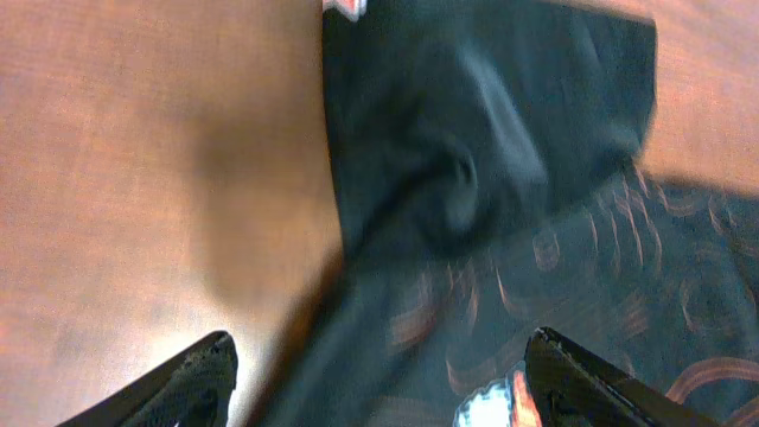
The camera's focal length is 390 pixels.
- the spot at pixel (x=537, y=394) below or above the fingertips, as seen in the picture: below
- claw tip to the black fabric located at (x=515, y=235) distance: 134 millimetres
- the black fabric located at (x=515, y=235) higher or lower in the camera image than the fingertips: higher
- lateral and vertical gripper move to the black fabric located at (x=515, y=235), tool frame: right: 71 millimetres; down: 28 millimetres
